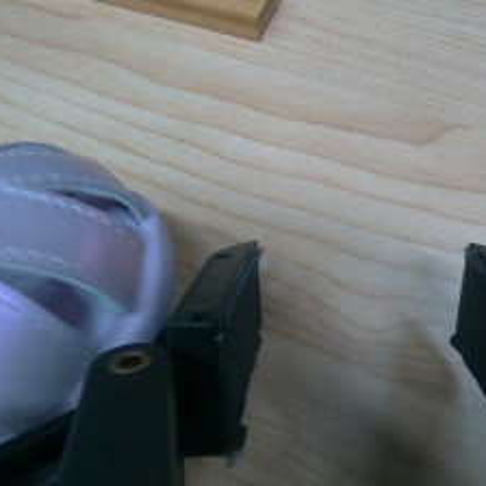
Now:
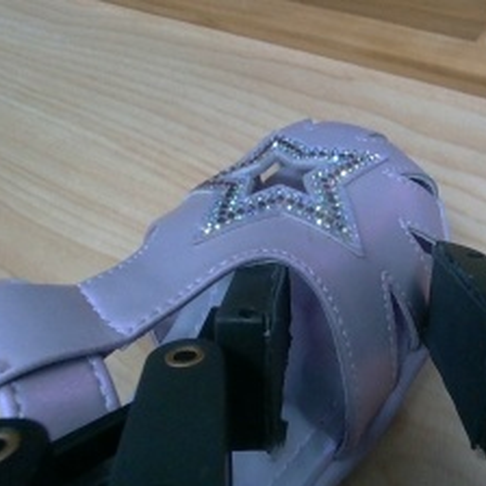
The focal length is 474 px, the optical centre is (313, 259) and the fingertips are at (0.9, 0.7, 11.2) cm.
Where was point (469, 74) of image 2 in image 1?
[213, 9]
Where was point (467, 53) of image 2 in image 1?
out of view
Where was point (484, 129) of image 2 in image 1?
[231, 73]
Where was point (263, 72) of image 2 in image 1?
out of view
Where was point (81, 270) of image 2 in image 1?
out of view
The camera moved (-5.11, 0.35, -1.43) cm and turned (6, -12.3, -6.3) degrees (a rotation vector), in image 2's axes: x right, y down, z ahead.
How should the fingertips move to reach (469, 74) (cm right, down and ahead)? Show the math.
Match in image 1: (213, 9)
Lens distortion: small
With the camera's turn undone = (213, 9) rotated by (-6, 12.3, 6.3) degrees = (342, 69)
Disparity in x = 342 - 469 = -127 px
Pixels from centre = 342 - 313 = 29 px
Depth = (focal length * move right - pixels from centre * move ahead) / disparity = (474 * (-5.11) - 29 * (-1.43)) / (-127) = (-2422.14 - (-41.47)) / (-127) = -2380.67 / (-127) = 18.7 cm
Right of the camera = (x - centre x) * depth / focal length = (469 - 313) * 18.7 / 474 = 6.2 cm
Down from the camera = (y - centre y) * depth / focal length = (74 - 259) * 18.7 / 474 = -7.3 cm
From the fingertips = (right, down, depth) - fingertips = (6.2, -7.3, 18.7) - (0.9, 0.7, 11.2) = (5.3, -8.0, 7.5) cm
Would closing now pinch that exact spot? no
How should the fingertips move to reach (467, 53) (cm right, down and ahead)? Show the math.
Match in image 1: out of view, so can't triangulate
Depth by eye ≈ 18.8 cm
Right of the camera ≈ 6.2 cm
Down from the camera ≈ -8.3 cm
From the fingertips = (right, down, depth) - fingertips = (6.2, -8.3, 18.8) - (0.9, 0.7, 11.2) = (5.3, -9.0, 7.6) cm
Would closing now pinch that exact spot? no
